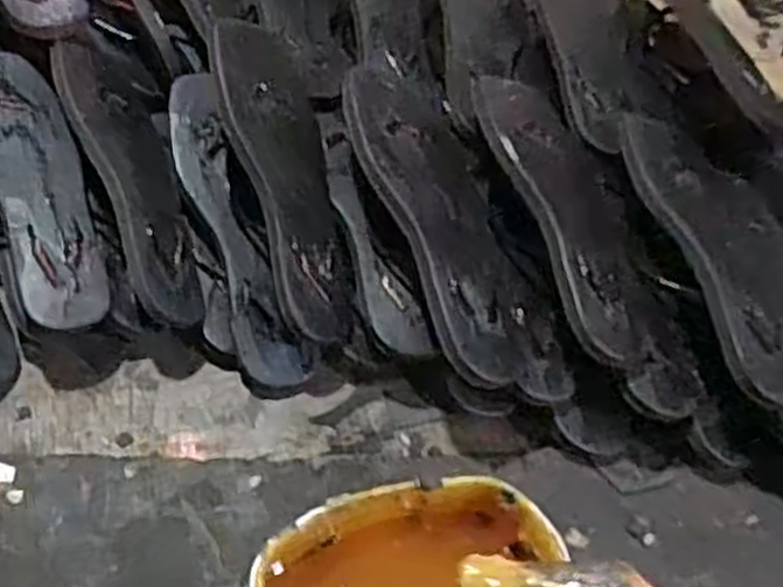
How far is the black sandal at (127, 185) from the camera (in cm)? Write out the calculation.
Edge pixels: (82, 44), (191, 328)
Physical size ≈ 24.4 cm
Size in pixels = √((191 - 82)² + (328 - 44)²) = 304 px
Focal length ≈ 910 px
Depth = focal length × physical size / size in pixels = 910 × 24.4 / 304 = 73.0 cm
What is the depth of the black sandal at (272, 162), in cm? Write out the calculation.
Edge pixels: (241, 20), (338, 341)
Physical size ≈ 25.7 cm
Size in pixels = √((338 - 241)² + (341 - 20)²) = 335 px
Depth = focal length × physical size / size in pixels = 910 × 25.7 / 335 = 69.8 cm
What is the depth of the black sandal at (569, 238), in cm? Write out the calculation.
Edge pixels: (498, 76), (631, 369)
Physical size ≈ 24.4 cm
Size in pixels = √((631 - 498)² + (369 - 76)²) = 322 px
Depth = focal length × physical size / size in pixels = 910 × 24.4 / 322 = 69.0 cm
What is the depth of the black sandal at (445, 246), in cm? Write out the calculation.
Edge pixels: (372, 66), (513, 383)
Physical size ≈ 26.1 cm
Size in pixels = √((513 - 372)² + (383 - 66)²) = 347 px
Depth = focal length × physical size / size in pixels = 910 × 26.1 / 347 = 68.4 cm
